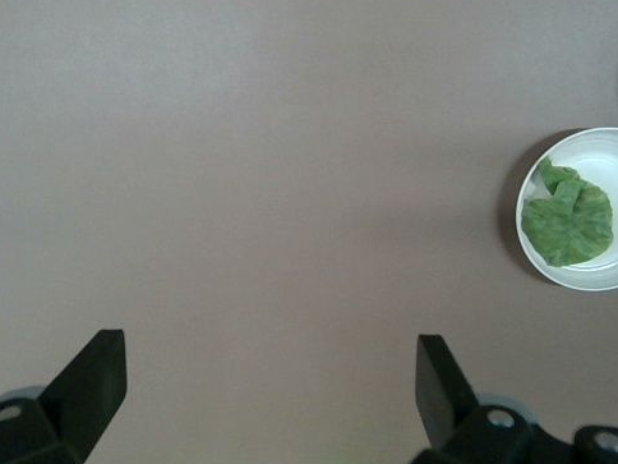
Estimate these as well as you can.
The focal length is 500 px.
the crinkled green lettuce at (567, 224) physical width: 11 cm
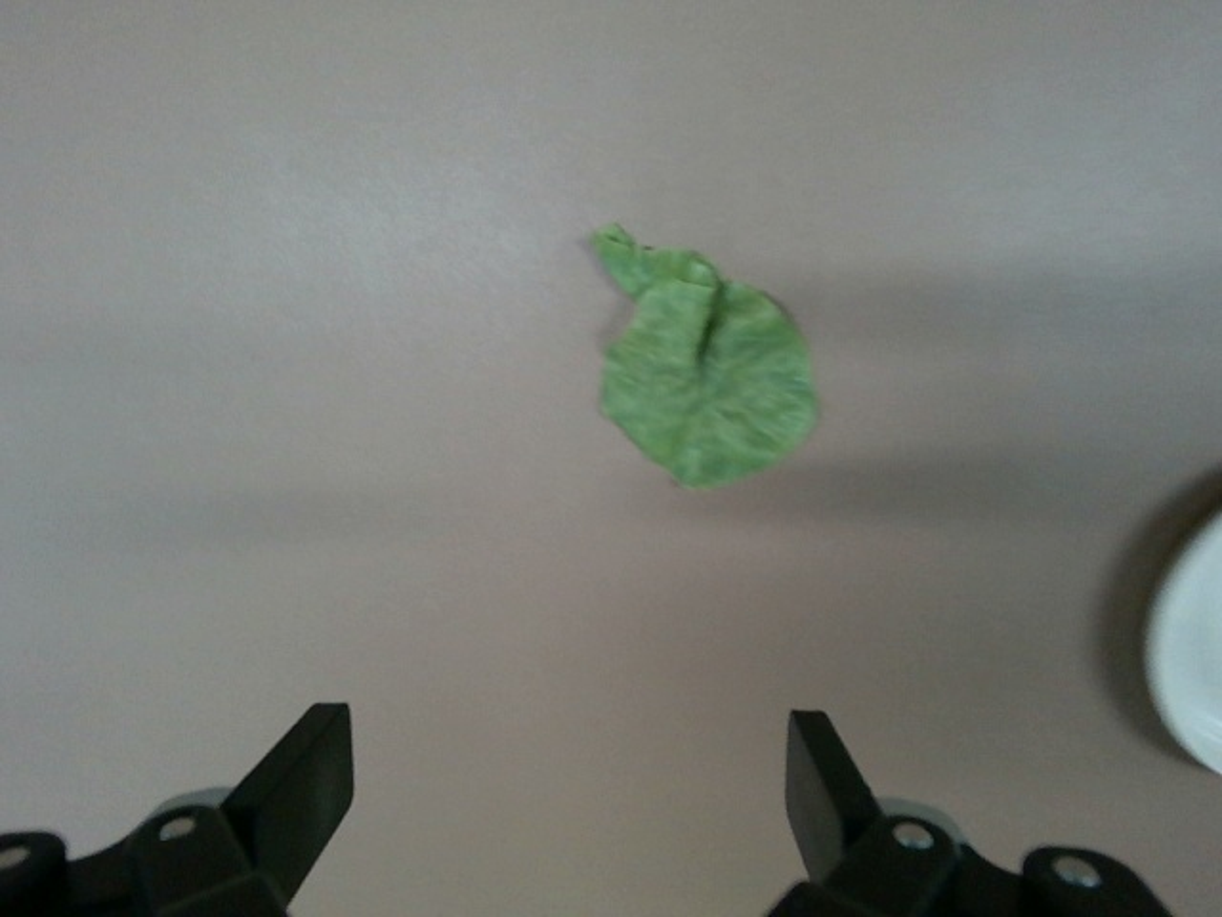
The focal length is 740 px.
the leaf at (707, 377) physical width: 11 cm
